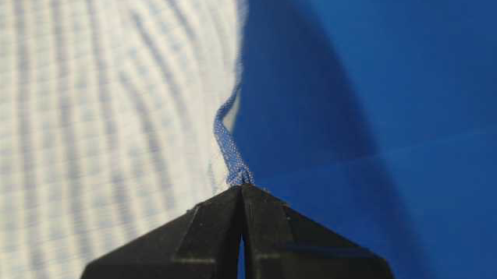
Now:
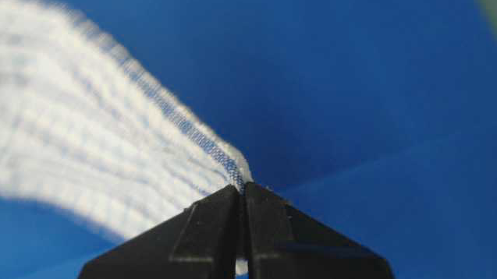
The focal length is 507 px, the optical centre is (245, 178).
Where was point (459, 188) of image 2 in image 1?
out of view
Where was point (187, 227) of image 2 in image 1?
on the gripper
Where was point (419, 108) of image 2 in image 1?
out of view
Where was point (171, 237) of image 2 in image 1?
on the gripper
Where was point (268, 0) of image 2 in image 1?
out of view
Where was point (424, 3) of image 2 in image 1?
out of view
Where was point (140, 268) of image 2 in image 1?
on the gripper
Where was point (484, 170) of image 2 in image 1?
out of view
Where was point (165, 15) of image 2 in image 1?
out of view
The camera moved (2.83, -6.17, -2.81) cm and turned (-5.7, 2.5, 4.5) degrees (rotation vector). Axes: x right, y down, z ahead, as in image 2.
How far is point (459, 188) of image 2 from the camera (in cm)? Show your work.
Match in image 1: out of view, so can't triangulate
Depth by eye ≈ 34.0 cm
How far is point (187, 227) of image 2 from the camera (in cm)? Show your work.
Match in image 1: it moves with the camera, so can't triangulate
Depth by eye ≈ 10.3 cm
